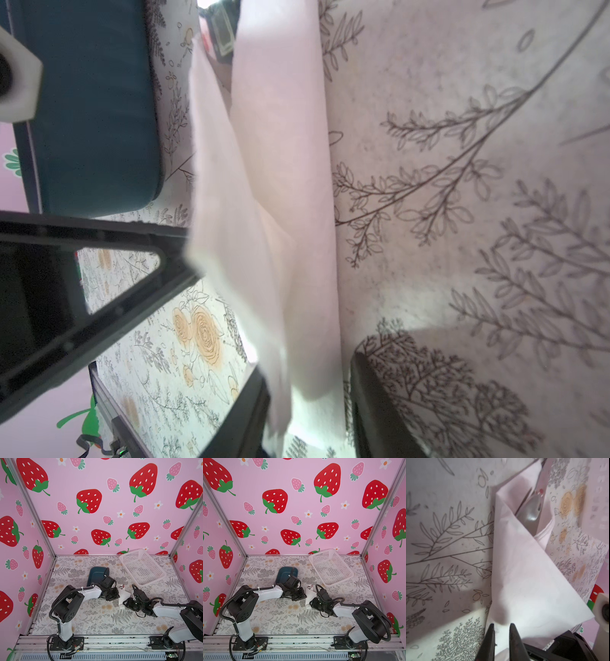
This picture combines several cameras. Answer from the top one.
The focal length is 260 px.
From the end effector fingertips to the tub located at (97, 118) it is 176 mm.
